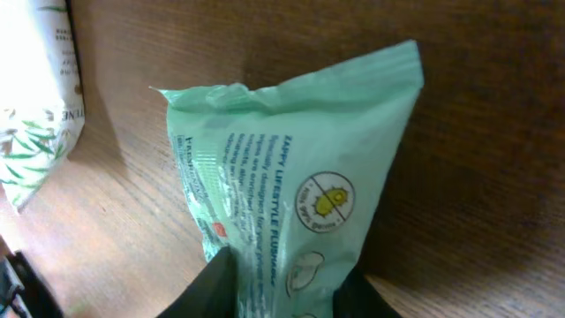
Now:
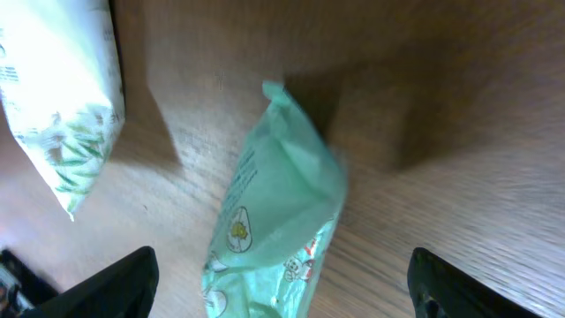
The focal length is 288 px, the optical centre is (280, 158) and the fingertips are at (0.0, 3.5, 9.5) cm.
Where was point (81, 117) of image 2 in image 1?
[32, 113]
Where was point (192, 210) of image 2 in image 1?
[136, 212]
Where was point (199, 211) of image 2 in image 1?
[141, 213]
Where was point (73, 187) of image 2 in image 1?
[20, 181]
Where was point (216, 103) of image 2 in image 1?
[153, 102]
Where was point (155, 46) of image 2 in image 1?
[100, 45]
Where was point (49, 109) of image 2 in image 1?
[7, 104]
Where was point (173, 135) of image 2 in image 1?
[118, 136]
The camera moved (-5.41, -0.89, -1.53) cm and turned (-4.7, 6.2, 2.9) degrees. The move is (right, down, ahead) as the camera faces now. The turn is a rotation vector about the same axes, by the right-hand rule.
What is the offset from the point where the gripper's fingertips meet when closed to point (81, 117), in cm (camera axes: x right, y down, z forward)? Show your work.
Same point in image 1: (32, 113)
Lens distortion: small
Without the rotation = (32, 113) rotated by (4.7, -6.2, -2.9) degrees = (-36, 97)
Shift in x = -36 - 81 = -117 px
Pixels from centre = -36 - 280 = -316 px
Depth = (focal length × move right - pixels from centre × move ahead) / shift = (288 × (-5.41) - (-316) × (-1.53)) / (-117) = (-1558.08 - 483.48) / (-117) = -2041.56 / (-117) = 17.4 cm
Right of the camera ≈ -12.2 cm
Down from the camera ≈ -2.5 cm
From the fingertips = (right, down, depth) - fingertips = (-12.2, -2.5, 17.4) - (0.0, 3.5, 9.5) = (-12.2, -6.0, 7.9) cm
Between the fingers? no
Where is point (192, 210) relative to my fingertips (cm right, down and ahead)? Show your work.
Same point in image 1: (136, 212)
Lens distortion: small
Without the rotation = (136, 212) rotated by (4.7, -6.2, -2.9) degrees = (100, 199)
Shift in x = 100 - 192 = -92 px
Pixels from centre = 100 - 280 = -180 px
Depth = (focal length × move right - pixels from centre × move ahead) / shift = (288 × (-5.41) - (-180) × (-1.53)) / (-92) = (-1558.08 - 275.4) / (-92) = -1833.48 / (-92) = 19.9 cm
Right of the camera = (x - centre x) × depth / focal length = (192 - 280) × 19.9 / 288 = -6.1 cm
Down from the camera = (y - centre y) × depth / focal length = (210 - 158) × 19.9 / 288 = 3.6 cm
From the fingertips = (right, down, depth) - fingertips = (-6.1, 3.6, 19.9) - (0.0, 3.5, 9.5) = (-6.1, 0.1, 10.4) cm
Between the fingers? no
